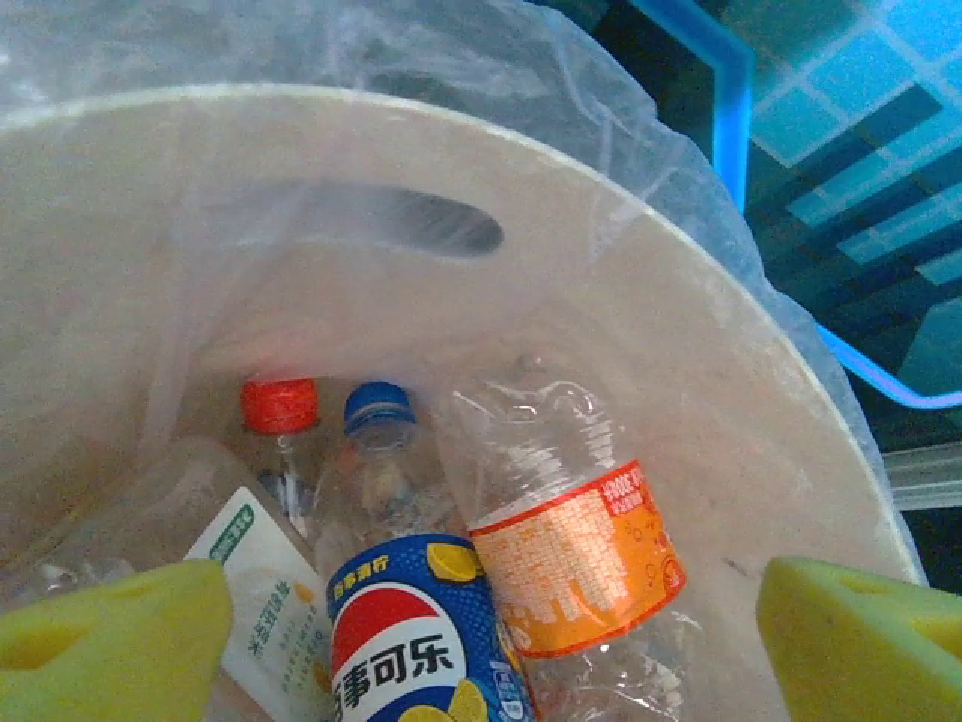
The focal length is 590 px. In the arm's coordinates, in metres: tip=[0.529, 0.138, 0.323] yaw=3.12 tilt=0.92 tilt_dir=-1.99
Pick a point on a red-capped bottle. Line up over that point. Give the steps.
Red-capped bottle: at (281, 408)
Where the gripper would land: (333, 589)
Gap right in the image ~ -0.017 m
Gap up in the image ~ 0.070 m
Image right, in the arm's axes = (cos(yaw), sin(yaw)) = (cos(3.12), sin(3.12)) = (-1.000, 0.022)
Image up, in the arm's axes = (-sin(yaw), cos(yaw)) = (-0.022, -1.000)
Move = gap right * image right + gap up * image up = -0.017 * (-1.000, 0.022) + 0.070 * (-0.022, -1.000) = (0.015, -0.070) m
New position = tip + move = (0.529, 0.138) + (0.015, -0.070) = (0.544, 0.068) m
Length of the move = sqrt(0.015**2 + (-0.070)**2) = 0.072 m
Lined up to begin with (within 0.02 m)? 0.072 >= 0.02, so no
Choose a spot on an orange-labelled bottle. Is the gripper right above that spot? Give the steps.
Orange-labelled bottle: at (574, 561)
Where the gripper would land: (333, 589)
Gap right in the image ~ 0.057 m
Gap up in the image ~ 0.007 m
Image right, in the arm's axes = (cos(yaw), sin(yaw)) = (cos(3.12), sin(3.12)) = (-1.000, 0.022)
Image up, in the arm's axes = (-sin(yaw), cos(yaw)) = (-0.022, -1.000)
Move = gap right * image right + gap up * image up = 0.057 * (-1.000, 0.022) + 0.007 * (-0.022, -1.000) = (-0.057, -0.006) m
New position = tip + move = (0.529, 0.138) + (-0.057, -0.006) = (0.472, 0.132) m
Length of the move = sqrt((-0.057)**2 + (-0.006)**2) = 0.057 m
Lined up (within 0.02 m)? 0.057 >= 0.02, so no
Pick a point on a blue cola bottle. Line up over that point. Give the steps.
Blue cola bottle: at (414, 640)
Where the gripper would land: (333, 589)
Gap right in the image ~ 0.017 m
Gap up in the image ~ -0.014 m
Image right, in the arm's axes = (cos(yaw), sin(yaw)) = (cos(3.12), sin(3.12)) = (-1.000, 0.022)
Image up, in the arm's axes = (-sin(yaw), cos(yaw)) = (-0.022, -1.000)
Move = gap right * image right + gap up * image up = 0.017 * (-1.000, 0.022) + (-0.014) * (-0.022, -1.000) = (-0.017, 0.014) m
New position = tip + move = (0.529, 0.138) + (-0.017, 0.014) = (0.512, 0.152) m
Length of the move = sqrt((-0.017)**2 + 0.014**2) = 0.022 m
Lined up to begin with (within 0.02 m)? 0.022 >= 0.02, so no
